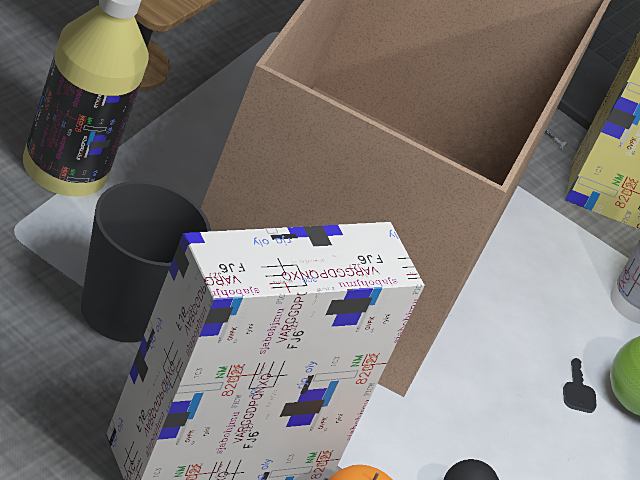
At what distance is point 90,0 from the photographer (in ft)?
6.788

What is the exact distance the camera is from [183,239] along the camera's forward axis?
1.579 meters

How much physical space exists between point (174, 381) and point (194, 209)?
0.205 metres

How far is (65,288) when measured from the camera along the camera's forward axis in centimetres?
180.7

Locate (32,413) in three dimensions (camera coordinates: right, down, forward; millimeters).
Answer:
(-205, 124, 1706)

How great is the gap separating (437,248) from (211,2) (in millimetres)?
335

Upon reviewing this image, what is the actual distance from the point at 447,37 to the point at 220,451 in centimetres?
48.7

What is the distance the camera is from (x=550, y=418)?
187.0 centimetres

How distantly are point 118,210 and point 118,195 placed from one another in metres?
0.015

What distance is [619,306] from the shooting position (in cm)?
198.6

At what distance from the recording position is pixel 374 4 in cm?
200.4

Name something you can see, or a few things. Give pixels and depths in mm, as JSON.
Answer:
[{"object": "box", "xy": [263, 352], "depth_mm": 1604}, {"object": "bottle", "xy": [87, 100], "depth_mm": 1814}]

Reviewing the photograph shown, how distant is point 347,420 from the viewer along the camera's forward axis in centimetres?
170.1

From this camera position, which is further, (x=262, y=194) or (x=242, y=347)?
(x=262, y=194)

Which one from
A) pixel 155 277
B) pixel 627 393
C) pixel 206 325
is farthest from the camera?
pixel 627 393

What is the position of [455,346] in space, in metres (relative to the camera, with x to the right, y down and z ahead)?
(0.107, 0.084, 1.896)

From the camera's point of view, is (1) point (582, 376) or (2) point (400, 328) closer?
(2) point (400, 328)

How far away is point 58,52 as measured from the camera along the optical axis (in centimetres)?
181.5
